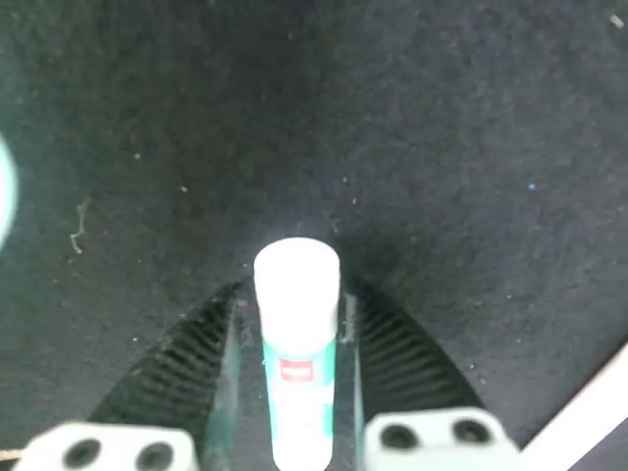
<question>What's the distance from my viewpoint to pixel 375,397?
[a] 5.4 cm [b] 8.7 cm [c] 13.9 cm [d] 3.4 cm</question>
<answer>b</answer>
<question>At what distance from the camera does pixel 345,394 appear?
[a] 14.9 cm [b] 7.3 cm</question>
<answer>a</answer>
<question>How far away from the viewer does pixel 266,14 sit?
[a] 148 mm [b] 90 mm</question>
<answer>b</answer>
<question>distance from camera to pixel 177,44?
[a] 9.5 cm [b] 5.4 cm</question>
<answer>a</answer>
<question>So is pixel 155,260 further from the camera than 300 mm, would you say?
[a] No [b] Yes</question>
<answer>a</answer>
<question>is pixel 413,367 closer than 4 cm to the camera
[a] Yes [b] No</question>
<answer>b</answer>
